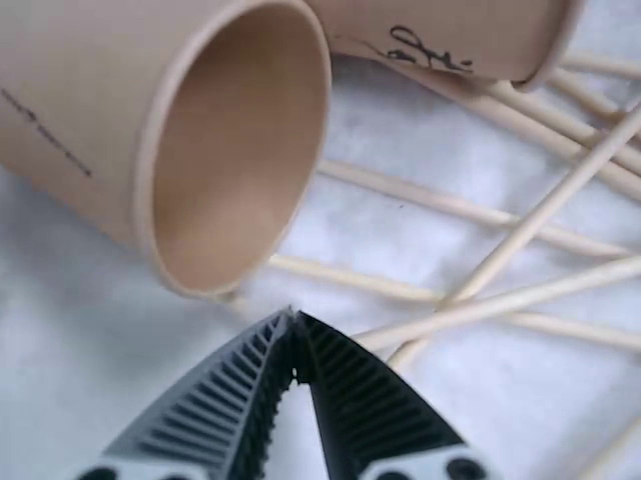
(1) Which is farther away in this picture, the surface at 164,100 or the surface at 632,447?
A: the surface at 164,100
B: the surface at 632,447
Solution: B
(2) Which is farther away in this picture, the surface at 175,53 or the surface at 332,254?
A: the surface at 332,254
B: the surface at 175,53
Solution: A
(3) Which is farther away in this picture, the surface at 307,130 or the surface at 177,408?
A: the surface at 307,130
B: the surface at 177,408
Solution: A
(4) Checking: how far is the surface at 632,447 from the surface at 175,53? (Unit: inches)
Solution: 6 in.
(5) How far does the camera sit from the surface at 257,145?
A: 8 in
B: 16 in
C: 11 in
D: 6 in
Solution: D
